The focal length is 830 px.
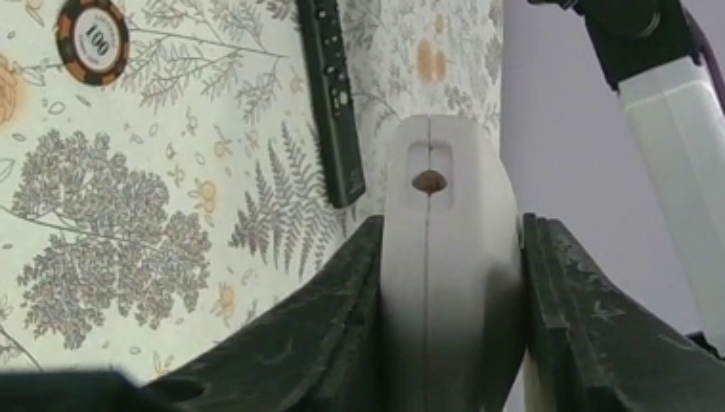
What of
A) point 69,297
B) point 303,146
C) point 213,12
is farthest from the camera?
point 303,146

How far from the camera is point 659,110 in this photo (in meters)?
0.469

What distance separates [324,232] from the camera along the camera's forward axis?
0.564 meters

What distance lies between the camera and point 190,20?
429 mm

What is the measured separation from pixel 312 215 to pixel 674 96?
241 mm

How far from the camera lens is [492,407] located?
118 millimetres

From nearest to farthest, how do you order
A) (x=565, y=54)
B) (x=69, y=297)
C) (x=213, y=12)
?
1. (x=69, y=297)
2. (x=213, y=12)
3. (x=565, y=54)

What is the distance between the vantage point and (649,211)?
890 millimetres

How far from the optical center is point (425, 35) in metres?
0.725

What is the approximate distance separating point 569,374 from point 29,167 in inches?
11.92

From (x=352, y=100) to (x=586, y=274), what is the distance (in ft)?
1.640

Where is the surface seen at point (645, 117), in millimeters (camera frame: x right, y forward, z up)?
(170, 474, 52)

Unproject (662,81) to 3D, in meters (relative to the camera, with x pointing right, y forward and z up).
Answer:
(0.178, 0.465, 0.073)

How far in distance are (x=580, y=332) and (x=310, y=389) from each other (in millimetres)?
31

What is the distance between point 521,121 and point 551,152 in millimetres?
53

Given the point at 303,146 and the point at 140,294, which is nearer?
the point at 140,294

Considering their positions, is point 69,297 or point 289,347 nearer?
point 289,347

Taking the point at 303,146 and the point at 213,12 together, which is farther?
the point at 303,146

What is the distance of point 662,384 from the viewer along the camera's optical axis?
0.239 ft

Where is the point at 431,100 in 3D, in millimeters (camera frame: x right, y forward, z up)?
(64, 740, 95)

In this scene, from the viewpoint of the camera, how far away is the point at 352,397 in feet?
0.276

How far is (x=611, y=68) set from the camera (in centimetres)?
47.5
